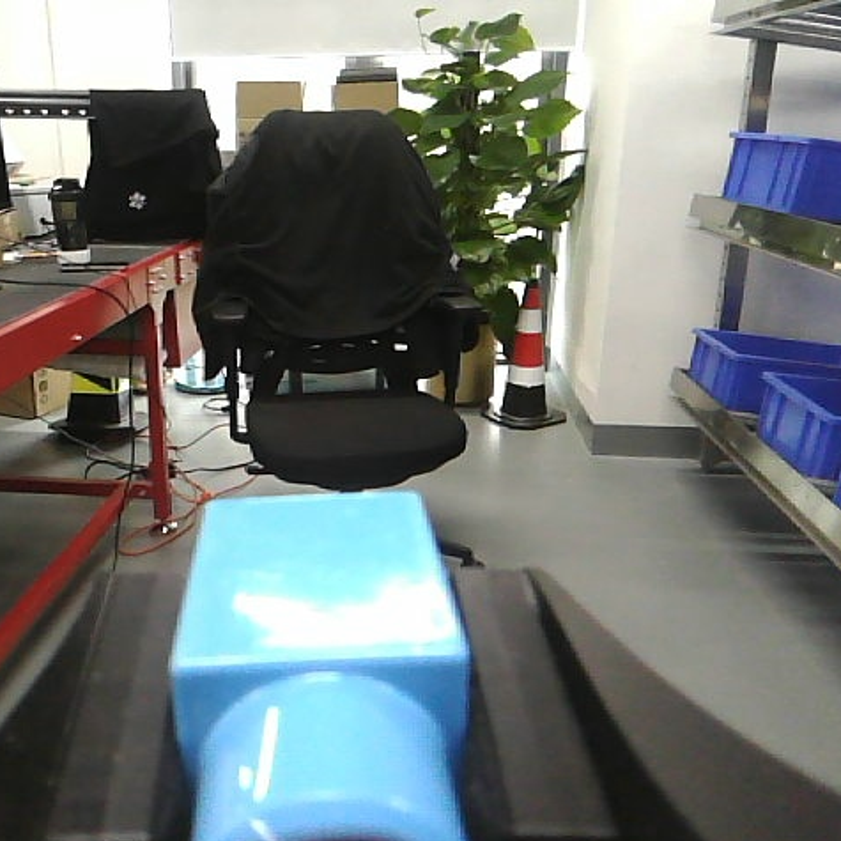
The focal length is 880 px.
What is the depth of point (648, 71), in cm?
254.4
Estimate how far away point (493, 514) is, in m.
2.496
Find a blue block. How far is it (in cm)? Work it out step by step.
Pixel: (317, 655)
Opposite edges: (170, 670), (471, 670)
Apparent size = 471 - 170 = 301 px
Actual size: about 2.9 cm
Distance from the camera = focal length * actual size / apparent size = 880 * 2.9 / 301 = 8.5 cm
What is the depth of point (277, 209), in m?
2.225
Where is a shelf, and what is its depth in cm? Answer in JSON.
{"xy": [786, 243], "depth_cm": 194.0}
